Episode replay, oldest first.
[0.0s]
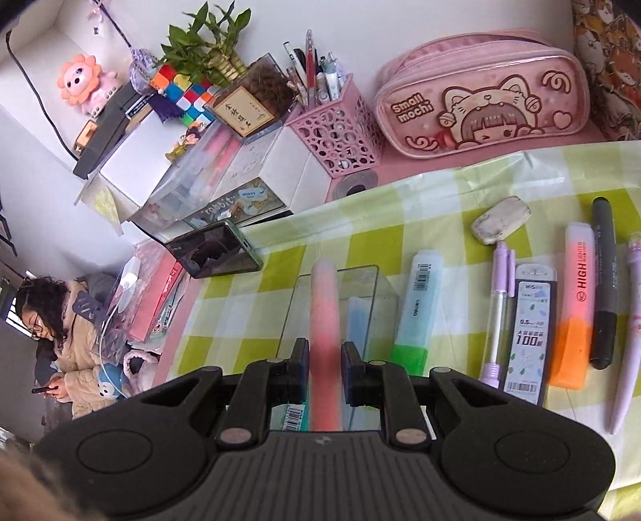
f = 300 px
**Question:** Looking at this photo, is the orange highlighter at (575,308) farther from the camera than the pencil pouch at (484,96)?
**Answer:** No

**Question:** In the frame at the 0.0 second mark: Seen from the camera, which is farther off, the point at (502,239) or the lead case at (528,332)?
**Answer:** Farther: the point at (502,239)

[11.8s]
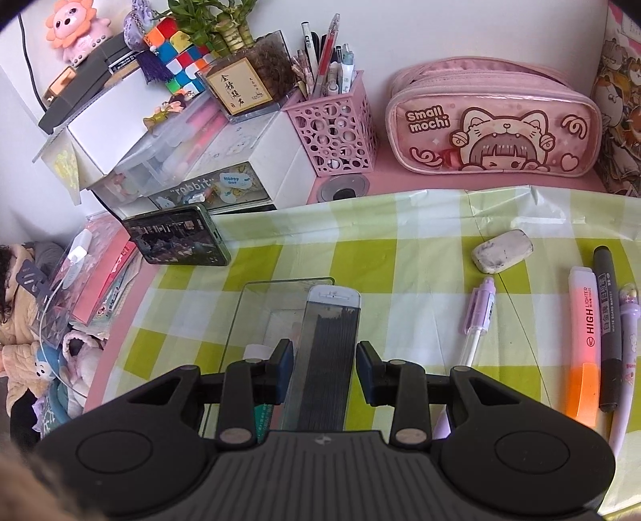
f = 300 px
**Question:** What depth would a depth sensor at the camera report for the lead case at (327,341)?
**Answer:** Roughly 14.6 centimetres.

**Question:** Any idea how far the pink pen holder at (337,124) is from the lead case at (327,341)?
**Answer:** Roughly 22.0 centimetres in a straight line.

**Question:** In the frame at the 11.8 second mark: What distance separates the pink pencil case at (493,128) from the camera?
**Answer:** That's 20.2 centimetres.

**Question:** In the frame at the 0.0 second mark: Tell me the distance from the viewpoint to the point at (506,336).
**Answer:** Its depth is about 15.8 centimetres.

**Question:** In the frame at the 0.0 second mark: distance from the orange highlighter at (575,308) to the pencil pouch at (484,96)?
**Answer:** Roughly 18.7 centimetres in a straight line.

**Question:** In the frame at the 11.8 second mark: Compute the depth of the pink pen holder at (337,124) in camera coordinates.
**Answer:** Roughly 26.8 centimetres.

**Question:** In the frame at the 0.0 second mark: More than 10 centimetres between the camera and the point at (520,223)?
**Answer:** Yes

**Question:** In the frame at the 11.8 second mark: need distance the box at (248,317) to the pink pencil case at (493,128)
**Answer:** It's about 27.1 centimetres.

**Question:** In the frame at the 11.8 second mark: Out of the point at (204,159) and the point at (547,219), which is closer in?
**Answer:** Going with the point at (547,219).

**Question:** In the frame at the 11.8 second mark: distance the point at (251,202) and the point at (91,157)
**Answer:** About 16.4 centimetres.

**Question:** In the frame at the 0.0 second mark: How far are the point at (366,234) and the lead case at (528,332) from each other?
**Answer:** Best guess: 17.4 centimetres.

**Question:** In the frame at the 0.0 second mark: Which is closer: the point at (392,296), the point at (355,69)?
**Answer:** It looks like the point at (392,296) is nearer.

